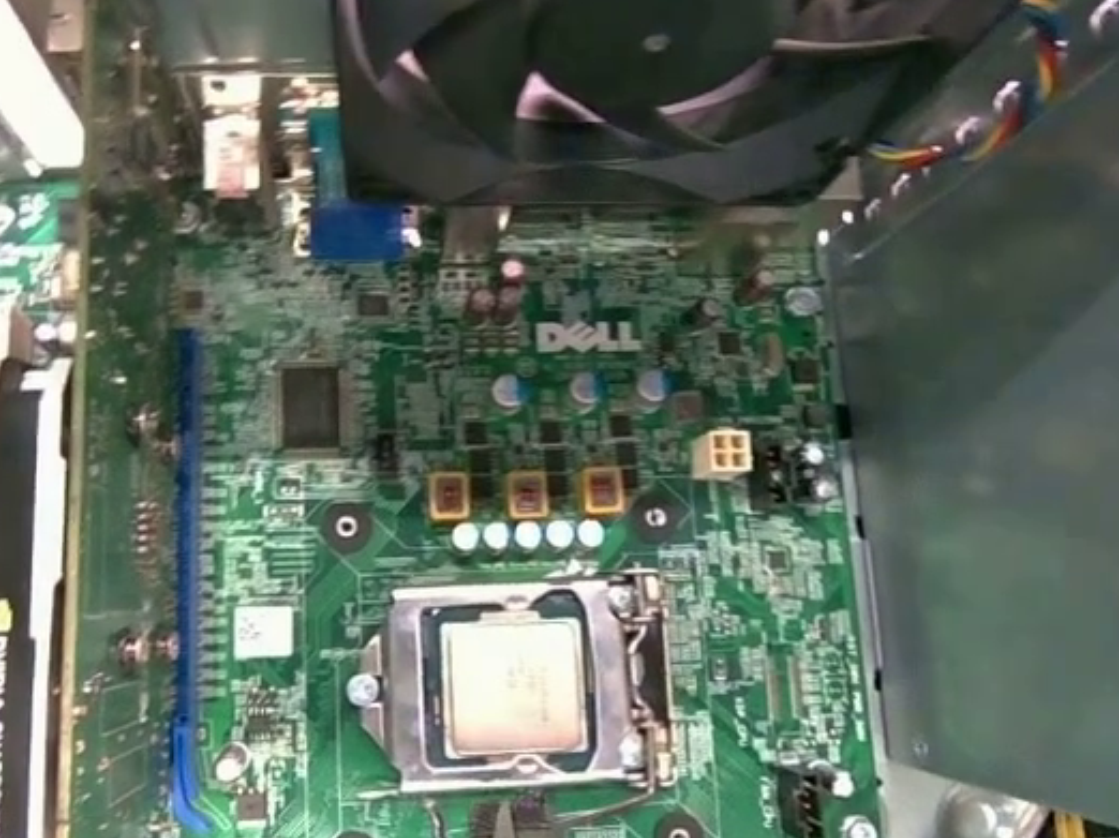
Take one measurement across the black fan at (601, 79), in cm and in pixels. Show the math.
True size: about 9.3 cm
Endpoints: (341, 79), (937, 79)
Size in the image = 937 - 341 = 596 px
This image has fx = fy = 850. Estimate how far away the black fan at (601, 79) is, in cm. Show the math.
Distance = focal length * true size / size in the image = 850 * 9.3 / 596 = 13.3 cm
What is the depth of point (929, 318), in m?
0.192
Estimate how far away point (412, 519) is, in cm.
20.4
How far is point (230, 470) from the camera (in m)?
0.202
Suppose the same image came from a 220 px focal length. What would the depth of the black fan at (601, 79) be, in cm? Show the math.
Distance = focal length * true size / size in the image = 220 * 9.3 / 596 = 3.4 cm
